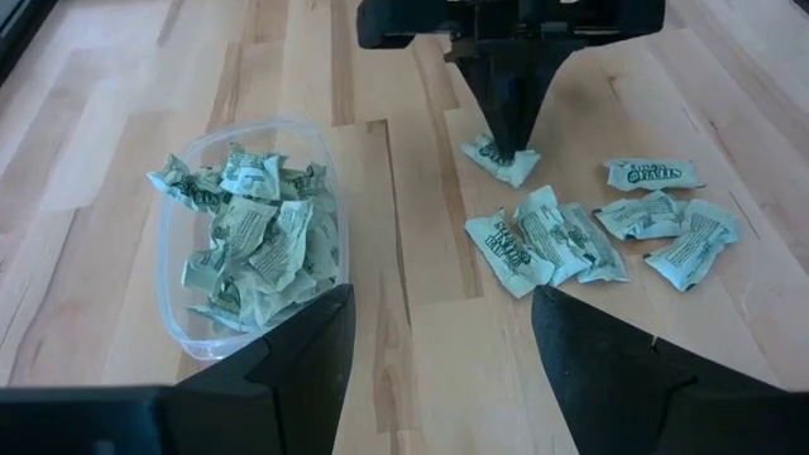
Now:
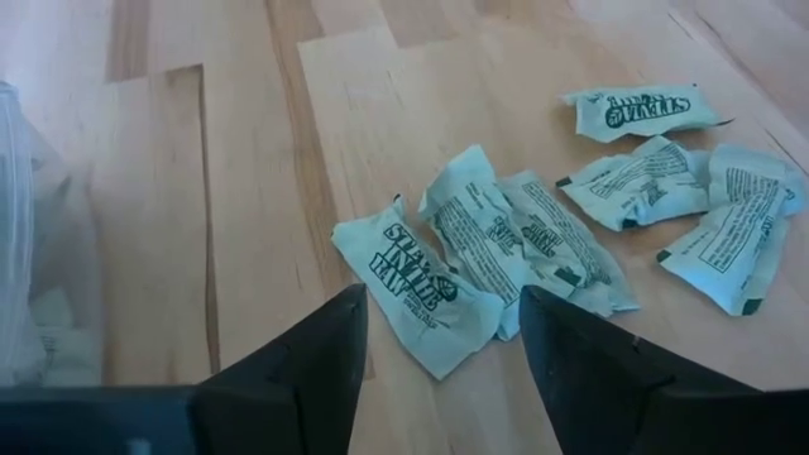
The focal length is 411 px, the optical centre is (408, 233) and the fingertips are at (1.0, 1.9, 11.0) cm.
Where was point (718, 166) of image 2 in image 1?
[689, 211]
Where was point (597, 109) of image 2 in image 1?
[623, 171]
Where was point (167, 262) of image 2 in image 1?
[375, 228]
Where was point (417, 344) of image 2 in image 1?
[507, 281]
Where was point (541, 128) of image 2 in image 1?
[589, 178]
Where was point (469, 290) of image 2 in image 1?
[537, 259]
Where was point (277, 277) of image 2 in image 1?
[434, 242]
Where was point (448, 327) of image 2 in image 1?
[524, 275]
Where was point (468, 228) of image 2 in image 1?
[539, 228]
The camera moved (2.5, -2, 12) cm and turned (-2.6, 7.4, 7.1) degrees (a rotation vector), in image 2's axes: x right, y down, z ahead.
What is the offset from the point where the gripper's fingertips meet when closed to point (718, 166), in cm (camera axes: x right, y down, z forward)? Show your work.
In image 1: (689, 211)
Lens distortion: small
Corrected for the turn = (689, 211) rotated by (2.6, -7.4, -7.1) degrees = (613, 165)
Disparity in x = 613 − 718 = -105 px
Pixels from centre = 613 − 408 = 205 px
Depth = (focal length × move right − pixels from centre × move ahead) / disparity = (411 × 2.5 − 205 × 12) / (-105) = (1027.5 − 2460) / (-105) = -1432.5 / (-105) = 13.6 cm
Right of the camera = (x − centre x) × depth / focal length = (718 − 408) × 13.6 / 411 = 10.3 cm
Down from the camera = (y − centre y) × depth / focal length = (166 − 233) × 13.6 / 411 = -2.2 cm
Offset = (right, down, depth) − fingertips = (10.3, -2.2, 13.6) − (1.0, 1.9, 11.0) = (9.3, -4.1, 2.6) cm
Between the fingers? no
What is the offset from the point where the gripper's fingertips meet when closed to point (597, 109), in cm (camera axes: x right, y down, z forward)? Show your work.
In image 1: (623, 171)
Lens distortion: small
Corrected for the turn = (623, 171) rotated by (2.6, -7.4, -7.1) degrees = (551, 134)
Disparity in x = 551 − 597 = -46 px
Pixels from centre = 551 − 408 = 143 px
Depth = (focal length × move right − pixels from centre × move ahead) / disparity = (411 × 2.5 − 143 × 12) / (-46) = (1027.5 − 1716) / (-46) = -688.5 / (-46) = 15.0 cm
Right of the camera = (x − centre x) × depth / focal length = (597 − 408) × 15.0 / 411 = 6.9 cm
Down from the camera = (y − centre y) × depth / focal length = (109 − 233) × 15.0 / 411 = -4.5 cm
Offset = (right, down, depth) − fingertips = (6.9, -4.5, 15.0) − (1.0, 1.9, 11.0) = (5.9, -6.4, 4.0) cm
Between the fingers? no
